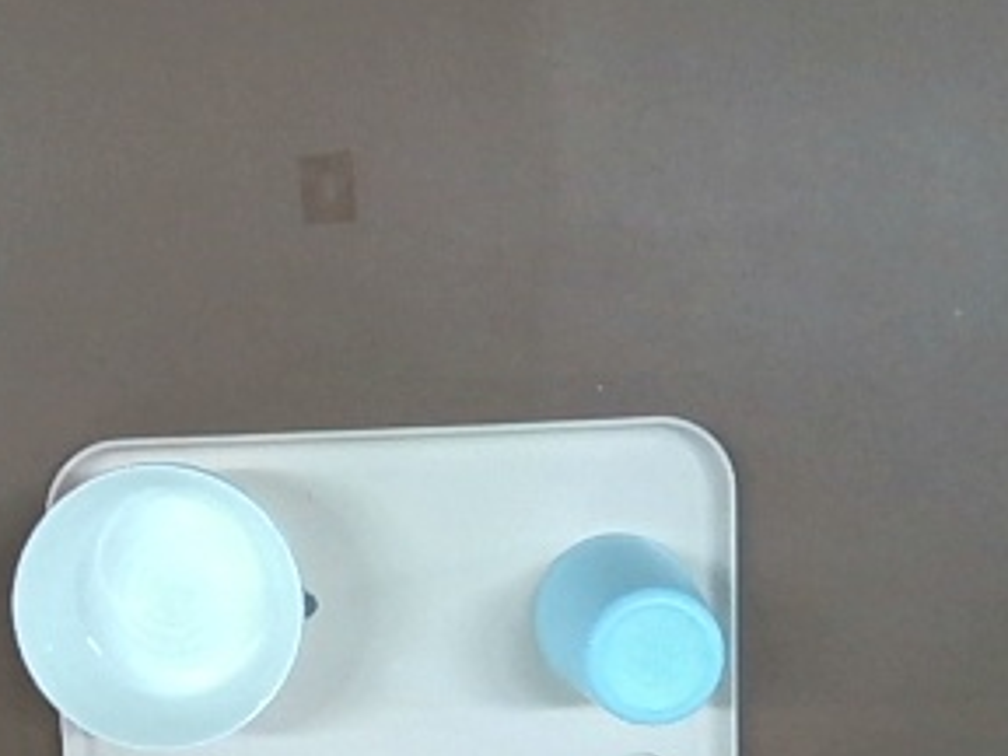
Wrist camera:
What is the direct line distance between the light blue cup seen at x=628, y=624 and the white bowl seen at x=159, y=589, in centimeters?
20.6 cm
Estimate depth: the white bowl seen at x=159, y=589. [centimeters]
59.7 cm
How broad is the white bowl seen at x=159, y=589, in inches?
4.8 in
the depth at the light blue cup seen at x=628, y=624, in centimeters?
52.0 cm
